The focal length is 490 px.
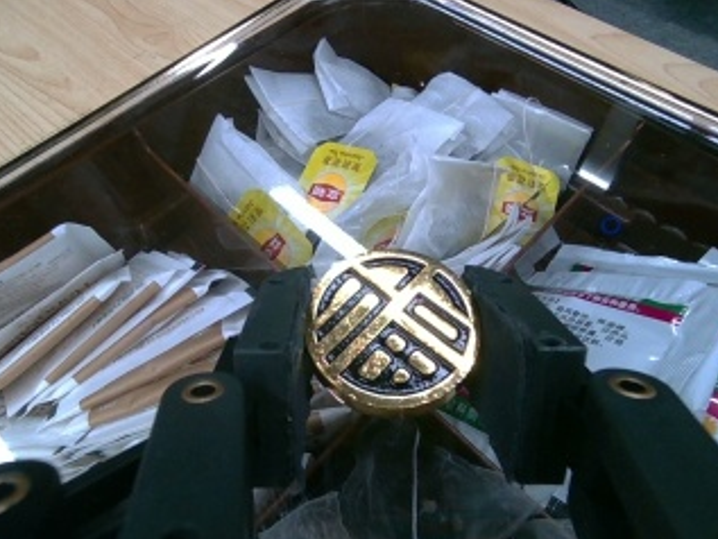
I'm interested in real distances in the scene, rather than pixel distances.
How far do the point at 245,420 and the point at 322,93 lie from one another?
0.531ft

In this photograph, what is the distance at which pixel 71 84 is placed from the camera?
0.27m

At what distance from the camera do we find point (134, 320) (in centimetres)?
15.4

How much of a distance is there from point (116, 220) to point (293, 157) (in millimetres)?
69

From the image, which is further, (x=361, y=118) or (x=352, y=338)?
(x=361, y=118)

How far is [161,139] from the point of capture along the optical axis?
0.17m

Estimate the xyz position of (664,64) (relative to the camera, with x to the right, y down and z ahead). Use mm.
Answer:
(168, -113, 275)

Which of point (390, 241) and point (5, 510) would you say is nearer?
point (5, 510)

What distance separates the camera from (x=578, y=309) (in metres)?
0.16

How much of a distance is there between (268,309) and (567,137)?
147 millimetres

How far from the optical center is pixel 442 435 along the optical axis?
120 mm

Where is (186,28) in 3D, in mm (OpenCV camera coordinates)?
(-104, -146, 292)

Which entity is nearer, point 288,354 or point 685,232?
point 288,354

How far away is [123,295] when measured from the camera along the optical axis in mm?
158

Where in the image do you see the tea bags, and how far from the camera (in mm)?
(397, 134), 174 mm

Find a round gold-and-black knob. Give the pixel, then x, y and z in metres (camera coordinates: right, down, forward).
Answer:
(392,331), at (0.006, 0.012, 0.092)

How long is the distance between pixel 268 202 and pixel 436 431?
9.1cm

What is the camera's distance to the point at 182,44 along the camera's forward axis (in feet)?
0.93

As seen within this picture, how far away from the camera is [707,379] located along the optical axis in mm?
131
